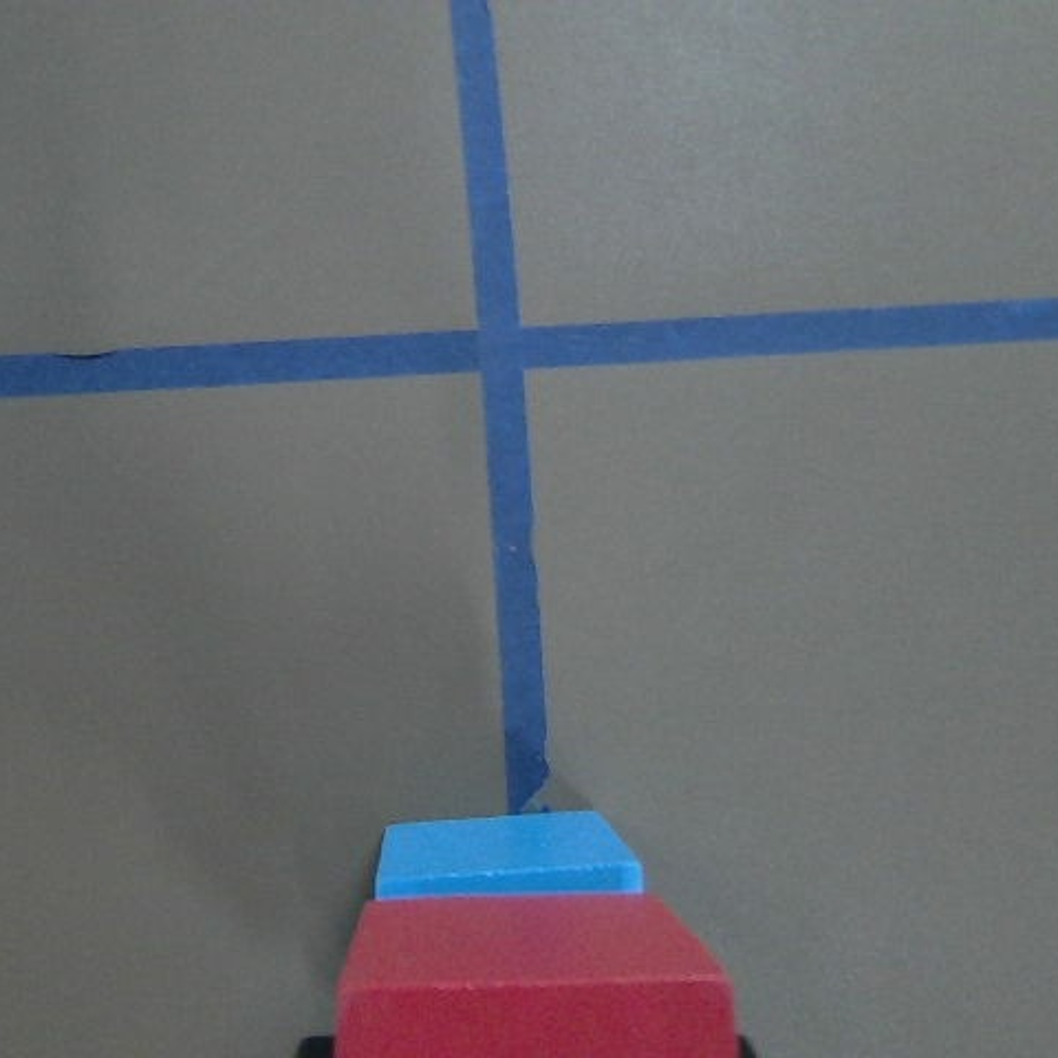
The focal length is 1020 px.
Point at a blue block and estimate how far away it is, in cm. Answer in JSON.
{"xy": [547, 849], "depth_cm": 20.1}
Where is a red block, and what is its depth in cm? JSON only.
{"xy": [448, 975], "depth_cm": 14.1}
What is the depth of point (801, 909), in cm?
23.3
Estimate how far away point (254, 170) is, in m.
0.240
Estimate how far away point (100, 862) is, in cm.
23.0
